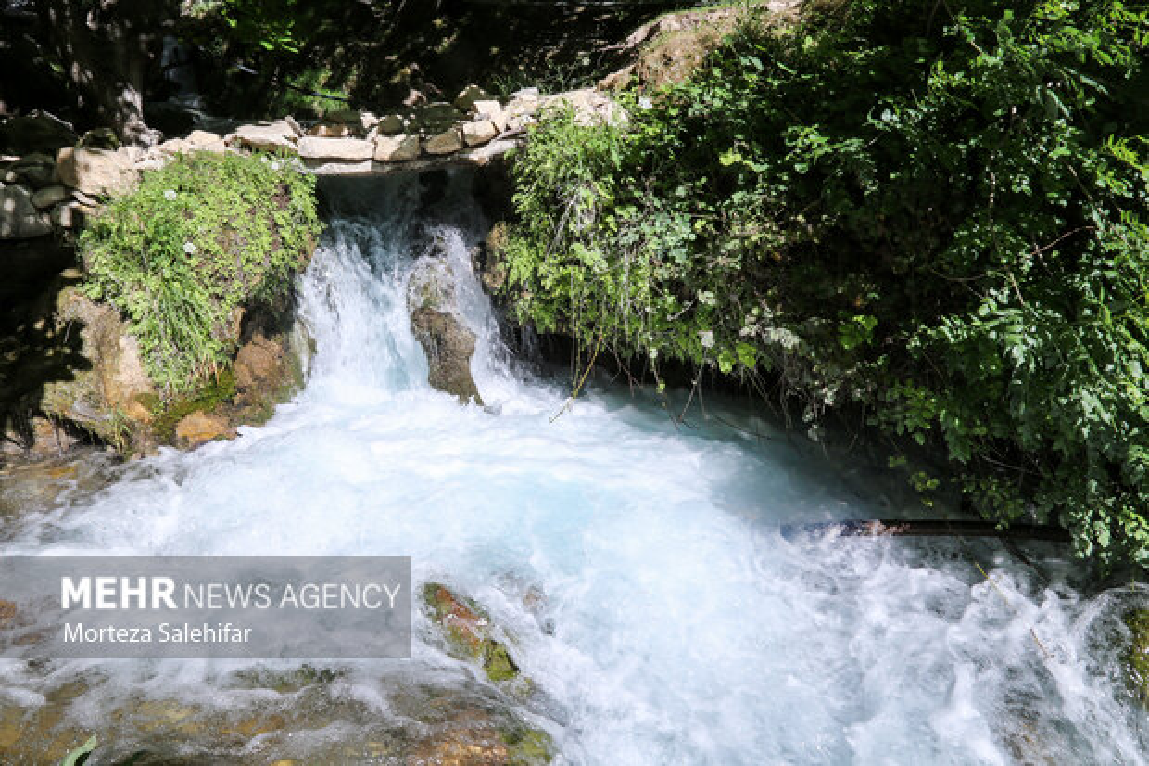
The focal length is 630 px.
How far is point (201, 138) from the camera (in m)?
6.07
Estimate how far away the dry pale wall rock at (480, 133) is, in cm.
600.2
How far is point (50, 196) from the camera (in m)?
5.39
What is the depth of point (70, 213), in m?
5.41
